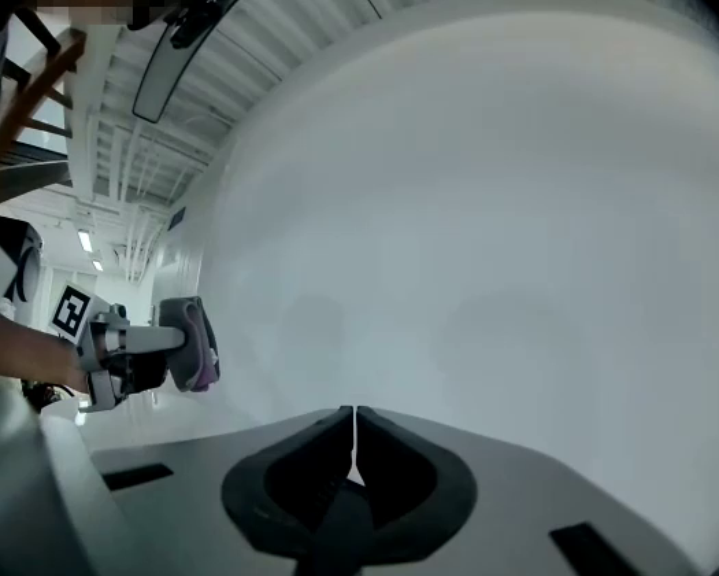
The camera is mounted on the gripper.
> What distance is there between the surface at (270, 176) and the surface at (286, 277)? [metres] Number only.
0.40
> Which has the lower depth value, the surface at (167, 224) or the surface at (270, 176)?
surface at (270, 176)
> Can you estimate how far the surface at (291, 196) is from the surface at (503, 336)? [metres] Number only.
0.58
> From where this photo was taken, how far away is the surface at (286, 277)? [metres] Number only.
0.48
